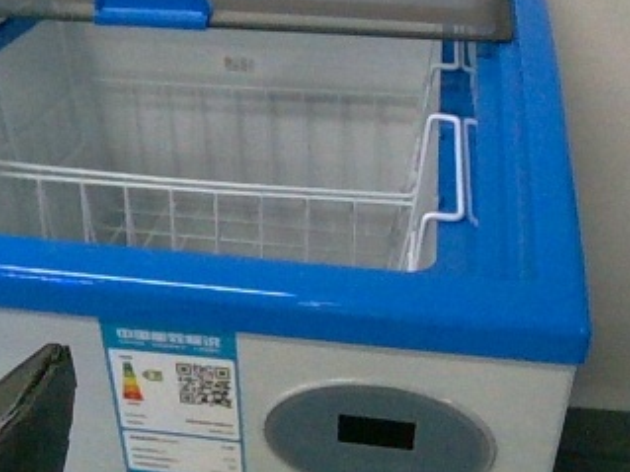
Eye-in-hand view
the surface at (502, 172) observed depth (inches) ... 16.2
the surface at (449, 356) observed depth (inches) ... 13.6
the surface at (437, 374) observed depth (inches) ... 13.8
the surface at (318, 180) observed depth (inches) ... 35.9
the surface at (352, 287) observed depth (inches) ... 13.6
